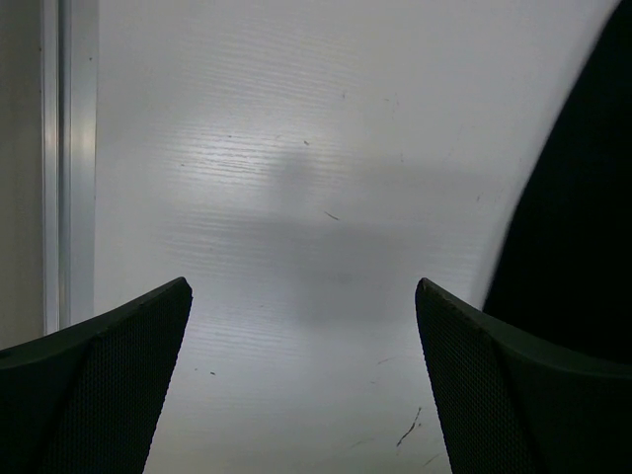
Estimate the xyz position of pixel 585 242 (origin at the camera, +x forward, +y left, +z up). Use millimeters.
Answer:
(312, -219, -1)

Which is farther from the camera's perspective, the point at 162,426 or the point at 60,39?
the point at 162,426

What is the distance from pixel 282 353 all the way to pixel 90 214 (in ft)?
0.597

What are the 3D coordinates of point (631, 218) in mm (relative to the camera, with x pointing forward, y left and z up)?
(309, -254, 18)

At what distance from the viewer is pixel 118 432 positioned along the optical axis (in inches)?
3.80

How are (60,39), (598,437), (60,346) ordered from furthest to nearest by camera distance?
1. (60,39)
2. (60,346)
3. (598,437)

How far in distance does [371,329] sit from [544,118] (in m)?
0.211

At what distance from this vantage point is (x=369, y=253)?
0.993ft

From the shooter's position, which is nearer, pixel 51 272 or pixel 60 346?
pixel 60 346

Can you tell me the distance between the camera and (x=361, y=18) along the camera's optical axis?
27.3cm

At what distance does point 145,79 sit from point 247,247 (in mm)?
139

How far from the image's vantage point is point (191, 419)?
31.6 cm

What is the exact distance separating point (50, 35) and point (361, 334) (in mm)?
321

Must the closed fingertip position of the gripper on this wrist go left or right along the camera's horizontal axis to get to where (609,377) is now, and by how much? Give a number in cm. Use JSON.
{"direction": "right", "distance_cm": 4.5}

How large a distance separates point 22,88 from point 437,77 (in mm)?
296

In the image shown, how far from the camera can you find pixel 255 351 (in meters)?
0.310

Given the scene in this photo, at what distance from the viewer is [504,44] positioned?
0.928 feet

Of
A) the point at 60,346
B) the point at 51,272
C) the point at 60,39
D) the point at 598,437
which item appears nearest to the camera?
the point at 598,437

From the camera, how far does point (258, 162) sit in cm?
28.5

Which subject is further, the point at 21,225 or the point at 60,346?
the point at 21,225

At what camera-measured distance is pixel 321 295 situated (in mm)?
306

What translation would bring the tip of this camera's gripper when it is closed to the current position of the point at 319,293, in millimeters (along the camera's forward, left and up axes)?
(156, -9, -25)

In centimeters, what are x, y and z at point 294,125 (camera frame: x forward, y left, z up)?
(28.3, 1.5, 8.4)

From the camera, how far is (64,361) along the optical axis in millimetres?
76

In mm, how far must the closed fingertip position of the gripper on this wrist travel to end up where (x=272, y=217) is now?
150

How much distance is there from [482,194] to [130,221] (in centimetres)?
26.8

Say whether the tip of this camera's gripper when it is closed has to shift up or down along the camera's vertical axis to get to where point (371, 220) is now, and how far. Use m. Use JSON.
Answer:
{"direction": "up", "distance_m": 0.032}
